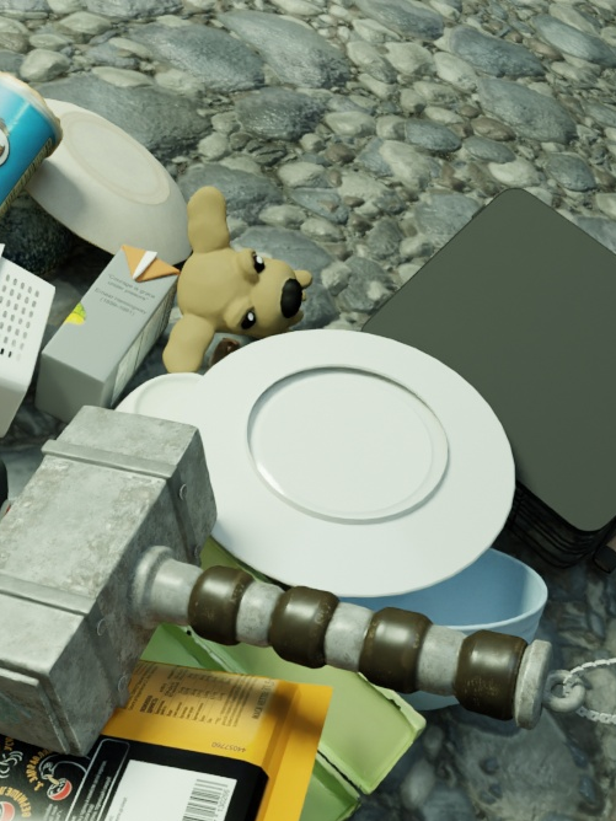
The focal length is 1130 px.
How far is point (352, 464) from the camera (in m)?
0.681
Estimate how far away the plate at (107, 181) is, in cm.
90.2
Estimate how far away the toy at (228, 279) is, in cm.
81.7
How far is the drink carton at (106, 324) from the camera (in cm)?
80.4
